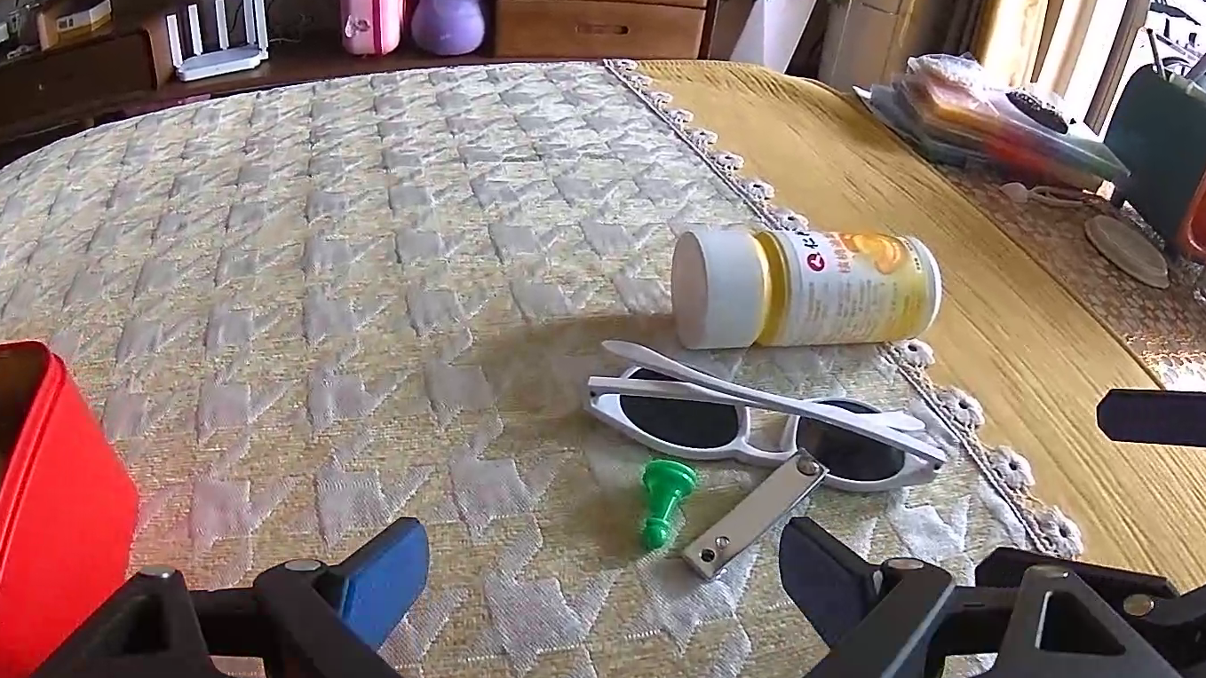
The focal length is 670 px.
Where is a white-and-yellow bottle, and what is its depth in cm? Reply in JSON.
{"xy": [804, 288], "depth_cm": 23.2}
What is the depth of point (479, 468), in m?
0.206
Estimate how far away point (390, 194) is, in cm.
32.2
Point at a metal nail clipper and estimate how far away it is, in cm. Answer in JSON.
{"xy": [752, 516], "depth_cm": 19.4}
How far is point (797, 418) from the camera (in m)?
0.226
